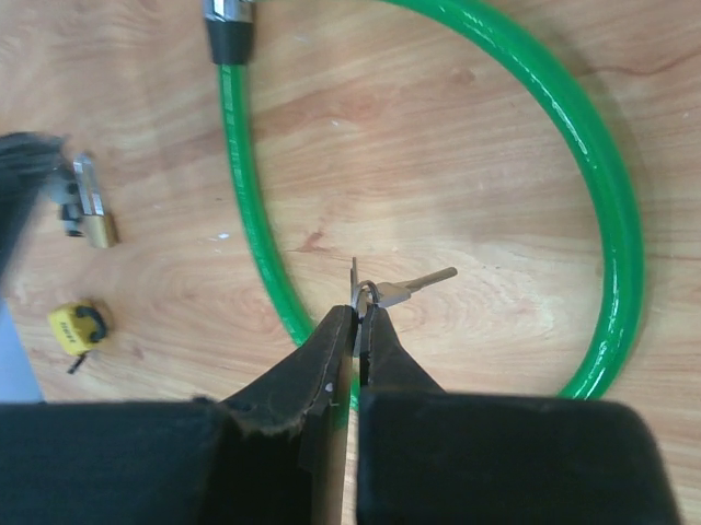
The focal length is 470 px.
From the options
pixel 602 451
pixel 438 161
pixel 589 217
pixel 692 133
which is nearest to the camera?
pixel 602 451

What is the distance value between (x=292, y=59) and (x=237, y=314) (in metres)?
0.163

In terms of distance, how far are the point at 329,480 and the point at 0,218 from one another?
0.141 metres

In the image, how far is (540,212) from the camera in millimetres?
165

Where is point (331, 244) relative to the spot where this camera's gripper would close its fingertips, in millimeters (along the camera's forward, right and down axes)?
(85, -10, -26)

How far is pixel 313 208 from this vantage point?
0.769 ft

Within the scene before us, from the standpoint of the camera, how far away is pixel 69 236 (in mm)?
437

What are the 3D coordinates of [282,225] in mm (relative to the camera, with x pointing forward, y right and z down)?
(253, -36, -20)

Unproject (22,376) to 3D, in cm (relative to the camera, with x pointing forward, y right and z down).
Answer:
(71.7, -48.8, 17.0)

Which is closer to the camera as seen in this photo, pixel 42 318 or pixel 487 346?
pixel 487 346

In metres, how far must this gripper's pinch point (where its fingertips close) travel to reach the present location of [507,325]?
0.074

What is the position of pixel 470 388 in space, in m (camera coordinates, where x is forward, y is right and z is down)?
(0.209, 0.054, 0.057)

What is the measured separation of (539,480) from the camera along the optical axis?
0.097 feet

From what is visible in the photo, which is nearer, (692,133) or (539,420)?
(539,420)

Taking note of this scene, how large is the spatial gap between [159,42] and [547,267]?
9.58 inches

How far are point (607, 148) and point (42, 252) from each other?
53.4 centimetres

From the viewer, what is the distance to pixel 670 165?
0.136m

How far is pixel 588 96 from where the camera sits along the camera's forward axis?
0.474ft

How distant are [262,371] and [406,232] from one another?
0.157 meters

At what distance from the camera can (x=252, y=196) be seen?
25.1 cm

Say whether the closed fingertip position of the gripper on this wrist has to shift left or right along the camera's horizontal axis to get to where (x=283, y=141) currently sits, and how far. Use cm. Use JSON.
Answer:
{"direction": "left", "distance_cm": 3.4}

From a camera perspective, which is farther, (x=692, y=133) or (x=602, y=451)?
(x=692, y=133)

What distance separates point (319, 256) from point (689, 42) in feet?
0.562

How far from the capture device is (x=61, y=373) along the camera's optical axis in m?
0.585

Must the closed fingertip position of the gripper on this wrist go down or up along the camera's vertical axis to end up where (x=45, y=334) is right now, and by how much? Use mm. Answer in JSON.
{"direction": "down", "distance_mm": 69}

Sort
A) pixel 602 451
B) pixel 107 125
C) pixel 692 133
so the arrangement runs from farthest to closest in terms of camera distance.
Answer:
pixel 107 125 > pixel 692 133 > pixel 602 451

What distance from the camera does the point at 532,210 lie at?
167 millimetres
